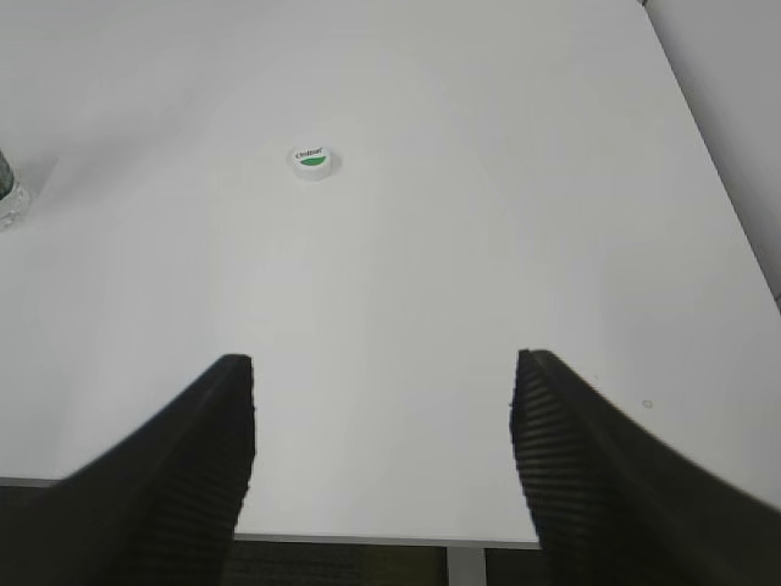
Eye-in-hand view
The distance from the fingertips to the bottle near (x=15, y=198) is 16.5 in.
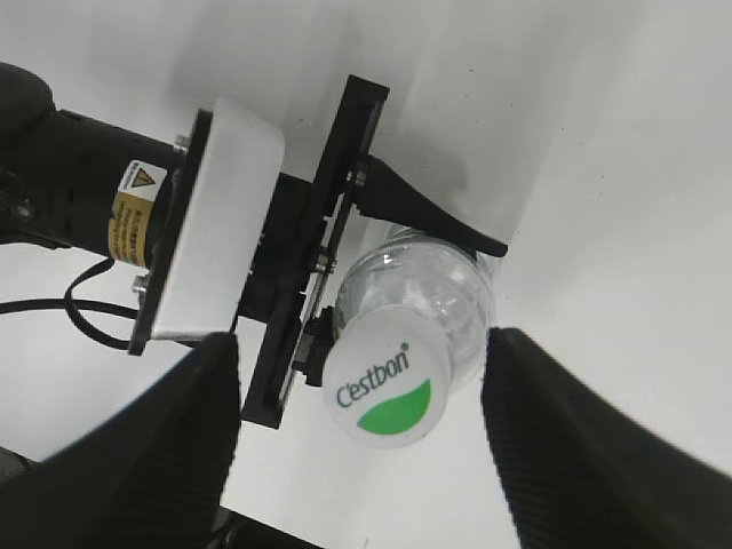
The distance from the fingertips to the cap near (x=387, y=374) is 0.7 in.
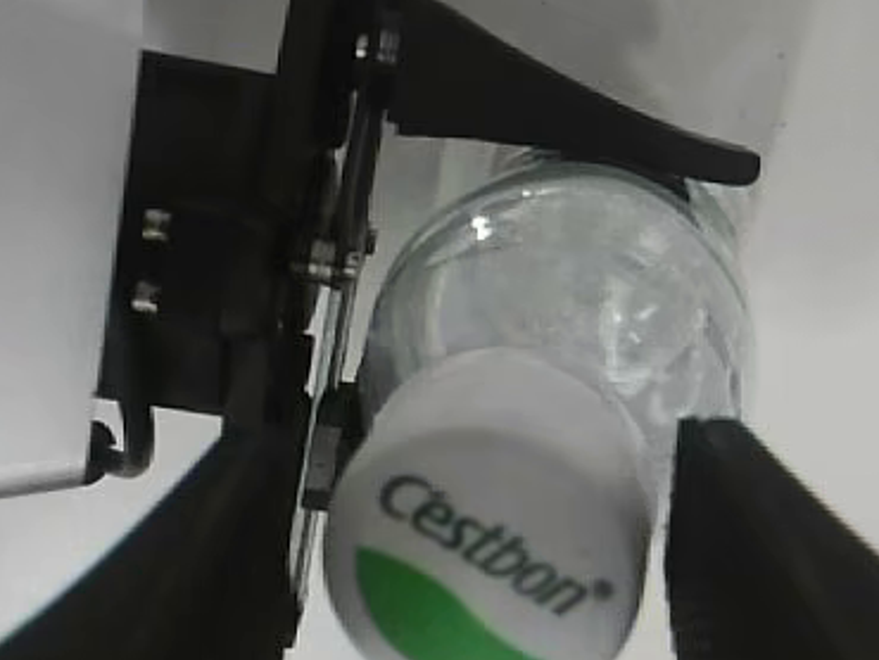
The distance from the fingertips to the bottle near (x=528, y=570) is 0.5 in.
